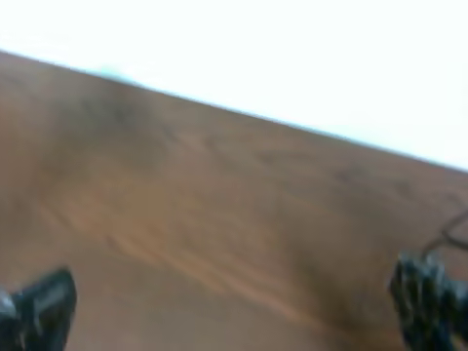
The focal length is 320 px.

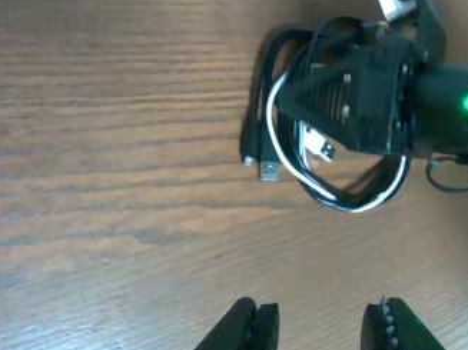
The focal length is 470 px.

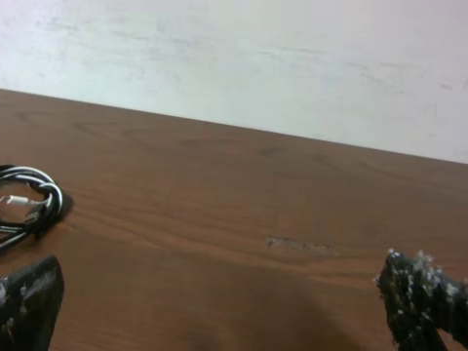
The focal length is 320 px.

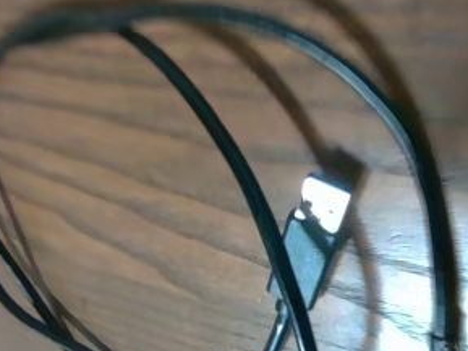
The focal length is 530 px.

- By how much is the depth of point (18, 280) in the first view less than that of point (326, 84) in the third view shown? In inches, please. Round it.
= 7
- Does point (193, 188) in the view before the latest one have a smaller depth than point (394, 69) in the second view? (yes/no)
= no
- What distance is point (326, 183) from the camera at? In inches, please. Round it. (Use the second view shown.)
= 14
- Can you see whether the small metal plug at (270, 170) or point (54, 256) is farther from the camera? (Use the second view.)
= small metal plug at (270, 170)
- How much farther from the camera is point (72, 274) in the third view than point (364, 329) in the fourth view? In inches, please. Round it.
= 6
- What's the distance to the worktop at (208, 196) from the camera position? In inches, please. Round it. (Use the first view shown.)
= 19
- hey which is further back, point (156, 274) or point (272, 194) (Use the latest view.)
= point (156, 274)
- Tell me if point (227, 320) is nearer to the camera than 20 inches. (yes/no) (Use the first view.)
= yes
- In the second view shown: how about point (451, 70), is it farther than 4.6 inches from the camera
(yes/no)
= yes
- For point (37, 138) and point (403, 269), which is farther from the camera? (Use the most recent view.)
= point (37, 138)
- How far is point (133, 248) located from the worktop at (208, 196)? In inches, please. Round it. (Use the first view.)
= 5
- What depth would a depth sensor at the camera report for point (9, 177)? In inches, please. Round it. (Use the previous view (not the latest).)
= 14
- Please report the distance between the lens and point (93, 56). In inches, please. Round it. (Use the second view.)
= 12
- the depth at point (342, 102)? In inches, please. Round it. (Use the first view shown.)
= 22
